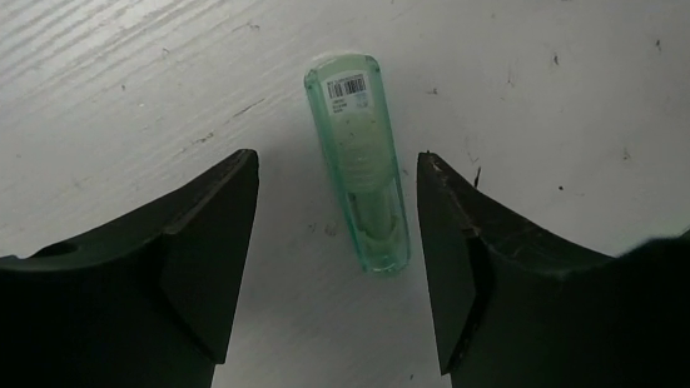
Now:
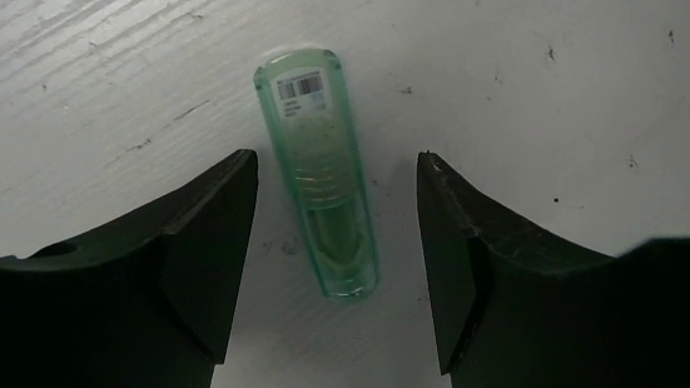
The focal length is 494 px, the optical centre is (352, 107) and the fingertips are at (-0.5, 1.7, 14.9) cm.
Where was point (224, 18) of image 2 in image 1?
[278, 27]
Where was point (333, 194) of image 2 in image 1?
[371, 181]
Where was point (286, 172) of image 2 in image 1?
[331, 161]
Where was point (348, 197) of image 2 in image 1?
[385, 183]
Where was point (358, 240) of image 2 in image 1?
[394, 221]
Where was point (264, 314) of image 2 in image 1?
[305, 291]
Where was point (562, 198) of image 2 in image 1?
[566, 186]
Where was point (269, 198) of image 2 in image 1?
[314, 185]
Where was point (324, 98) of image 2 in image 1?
[367, 97]
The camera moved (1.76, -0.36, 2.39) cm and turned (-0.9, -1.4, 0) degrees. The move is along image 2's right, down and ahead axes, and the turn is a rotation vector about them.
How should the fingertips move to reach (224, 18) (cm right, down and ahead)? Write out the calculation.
Match in image 1: (278, 27)
Lens distortion: small
Without the rotation = (278, 27) rotated by (0.9, 1.4, 0) degrees = (290, 19)
Parallax in x = 290 − 224 = 66 px
Pixels from centre = 290 − 352 = -62 px
Depth = (focal length × move right − pixels from centre × move ahead) / parallax = (494 × 1.76 − (-62) × 2.39) / 66 = (869.44 − (-148.18)) / 66 = 1017.62 / 66 = 15.4 cm
Right of the camera = (x − centre x) × depth / focal length = (224 − 352) × 15.4 / 494 = -4.0 cm
Down from the camera = (y − centre y) × depth / focal length = (18 − 107) × 15.4 / 494 = -2.8 cm
From the fingertips = (right, down, depth) − fingertips = (-4.0, -2.8, 15.4) − (-0.5, 1.7, 14.9) = (-3.5, -4.5, 0.5) cm
Between the fingers? no
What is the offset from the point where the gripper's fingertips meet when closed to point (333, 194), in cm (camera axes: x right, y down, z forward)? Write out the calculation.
Match in image 1: (371, 181)
Lens distortion: small
Without the rotation = (371, 181) rotated by (0.9, 1.4, 0) degrees = (383, 173)
Parallax in x = 383 − 333 = 50 px
Pixels from centre = 383 − 352 = 31 px
Depth = (focal length × move right − pixels from centre × move ahead) / parallax = (494 × 1.76 − 31 × 2.39) / 50 = (869.44 − 74.09) / 50 = 795.35 / 50 = 15.9 cm
Right of the camera = (x − centre x) × depth / focal length = (333 − 352) × 15.9 / 494 = -0.6 cm
Down from the camera = (y − centre y) × depth / focal length = (194 − 107) × 15.9 / 494 = 2.8 cm
From the fingertips = (right, down, depth) − fingertips = (-0.6, 2.8, 15.9) − (-0.5, 1.7, 14.9) = (-0.1, 1.1, 1.0) cm
Between the fingers? maybe
